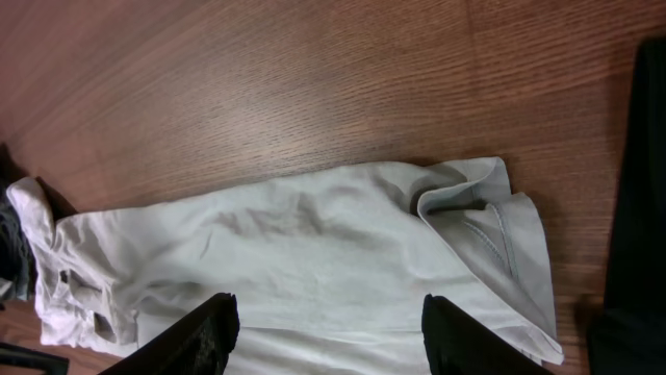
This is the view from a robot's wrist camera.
Q1. Find the gripper displacement, left-right and up-down in the camera view, that aligns it with the black garment near 628,332. Give it in inches. Digits only. Use signs: + is right and up.
A1. (6.2, -2.8)

Q2. How far must I push the gripper forward so the fingertips line up with the black garment near 628,332? Give it in inches. Digits only.
A2. 2.3

